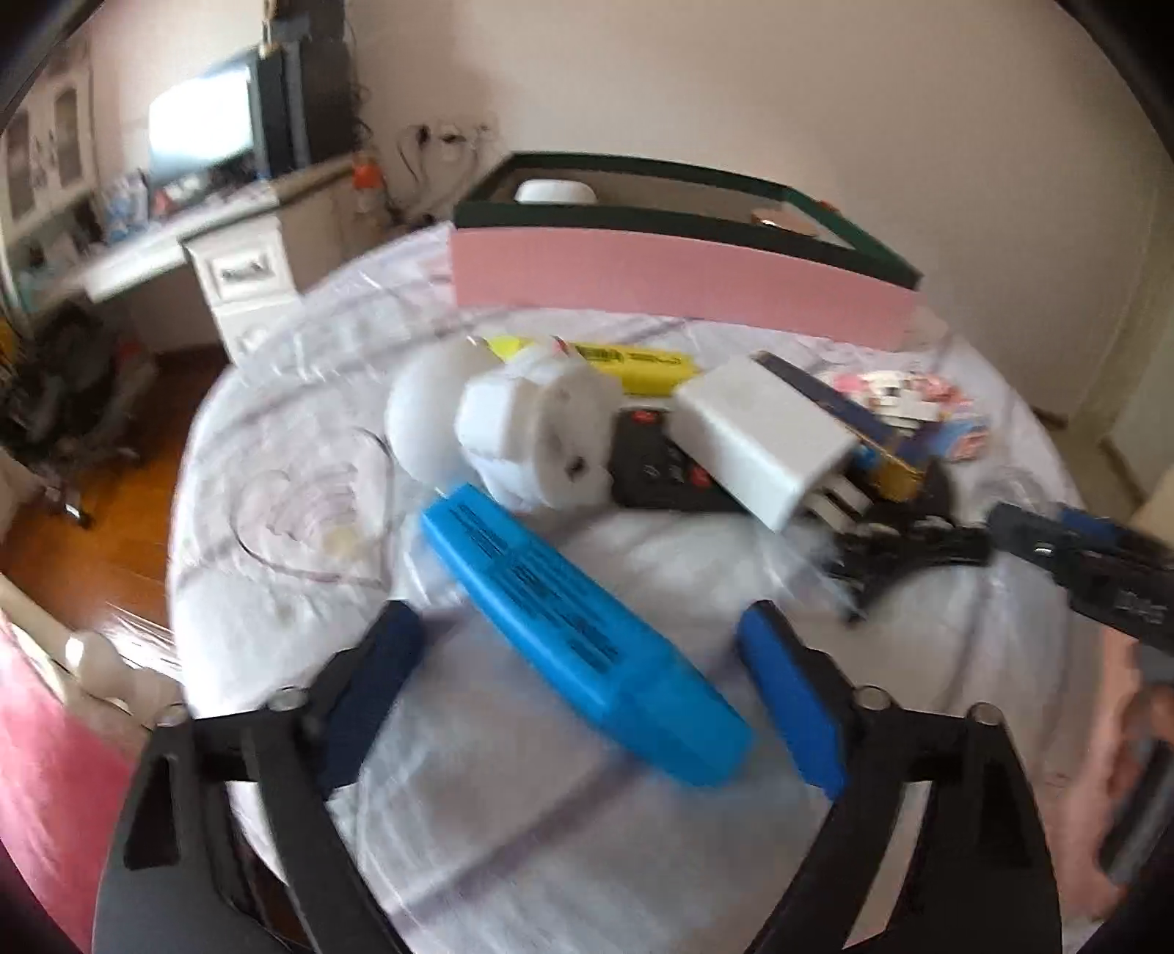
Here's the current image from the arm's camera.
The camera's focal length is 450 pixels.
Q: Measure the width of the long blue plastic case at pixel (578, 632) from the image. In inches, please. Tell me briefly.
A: Measured across, the long blue plastic case at pixel (578, 632) comes to 0.9 in.
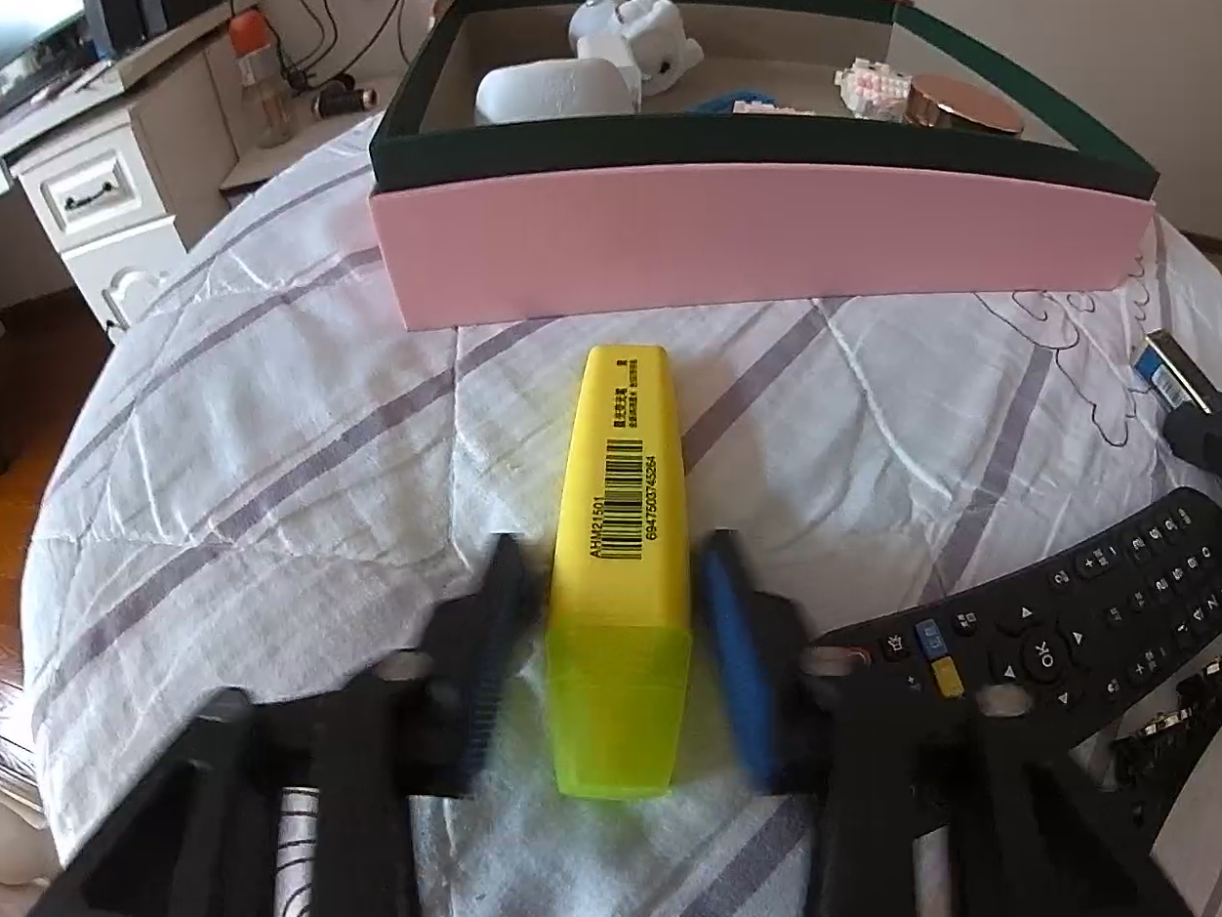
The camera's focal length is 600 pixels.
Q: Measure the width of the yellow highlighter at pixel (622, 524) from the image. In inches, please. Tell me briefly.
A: Measured across, the yellow highlighter at pixel (622, 524) comes to 1.0 in.
